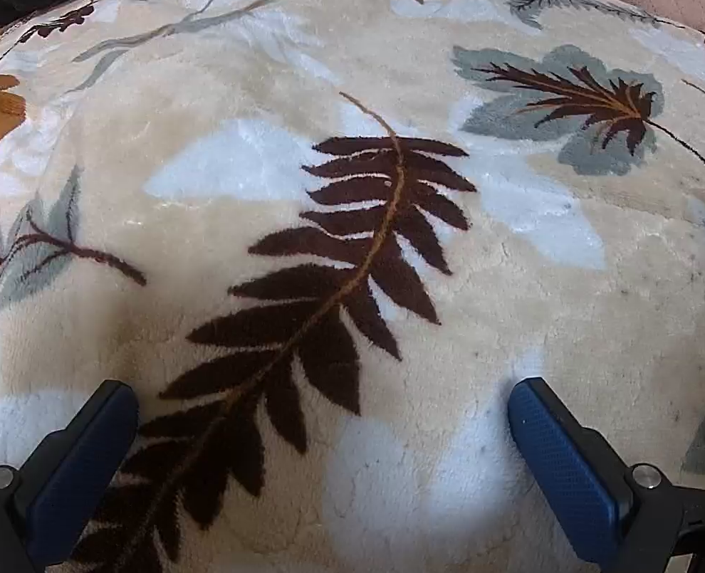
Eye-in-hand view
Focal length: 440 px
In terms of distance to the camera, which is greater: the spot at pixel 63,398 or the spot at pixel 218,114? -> The spot at pixel 218,114, I'd say.
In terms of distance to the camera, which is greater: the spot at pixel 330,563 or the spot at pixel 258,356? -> The spot at pixel 258,356, I'd say.
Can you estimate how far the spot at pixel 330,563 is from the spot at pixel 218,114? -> Close to 13.8 cm.
